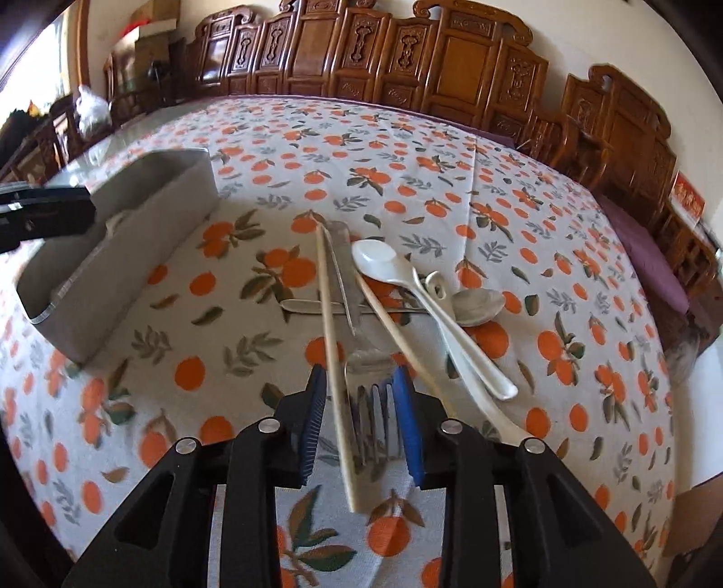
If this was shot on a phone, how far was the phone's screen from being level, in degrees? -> 40
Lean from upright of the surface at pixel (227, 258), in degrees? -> 90
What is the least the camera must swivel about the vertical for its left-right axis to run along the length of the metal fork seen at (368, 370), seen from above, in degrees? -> 81
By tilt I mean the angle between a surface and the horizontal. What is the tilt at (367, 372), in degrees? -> 1
